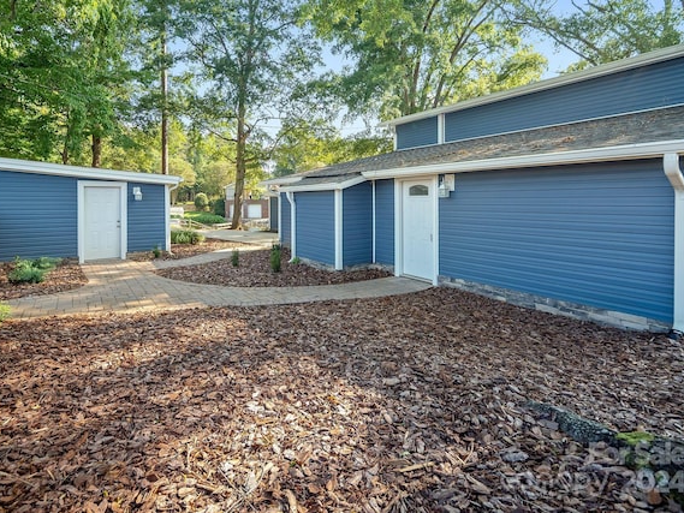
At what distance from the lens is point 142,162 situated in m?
22.8

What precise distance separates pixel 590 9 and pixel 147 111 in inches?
761

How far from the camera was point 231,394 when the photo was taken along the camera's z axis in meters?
3.41

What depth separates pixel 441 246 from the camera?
8.27m

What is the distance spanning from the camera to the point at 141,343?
4634mm

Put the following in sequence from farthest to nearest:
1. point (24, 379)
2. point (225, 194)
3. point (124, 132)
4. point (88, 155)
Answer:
point (225, 194) > point (88, 155) > point (124, 132) > point (24, 379)

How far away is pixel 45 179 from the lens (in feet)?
33.5

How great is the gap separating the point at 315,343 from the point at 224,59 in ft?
60.8

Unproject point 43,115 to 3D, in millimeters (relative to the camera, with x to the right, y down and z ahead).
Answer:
(-10667, -5027, 14699)

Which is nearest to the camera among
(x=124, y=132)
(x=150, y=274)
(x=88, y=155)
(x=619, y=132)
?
(x=619, y=132)

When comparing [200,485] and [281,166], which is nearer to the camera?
[200,485]

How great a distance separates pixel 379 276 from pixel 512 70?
14.5 metres

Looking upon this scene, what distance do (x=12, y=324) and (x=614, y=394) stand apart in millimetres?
6632

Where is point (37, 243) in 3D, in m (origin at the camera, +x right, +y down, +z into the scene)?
(-7.57, -0.33, 10.21)

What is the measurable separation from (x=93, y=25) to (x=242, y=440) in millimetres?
13007

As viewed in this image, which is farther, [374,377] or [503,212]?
[503,212]

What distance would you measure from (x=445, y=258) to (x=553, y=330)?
2.86 m

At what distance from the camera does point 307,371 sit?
3.96m

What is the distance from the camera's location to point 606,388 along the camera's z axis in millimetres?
3777

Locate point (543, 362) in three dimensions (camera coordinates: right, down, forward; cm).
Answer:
(209, 110, 444)

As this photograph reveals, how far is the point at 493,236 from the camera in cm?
729

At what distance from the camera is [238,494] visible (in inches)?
88.8

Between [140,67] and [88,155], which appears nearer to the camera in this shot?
[140,67]
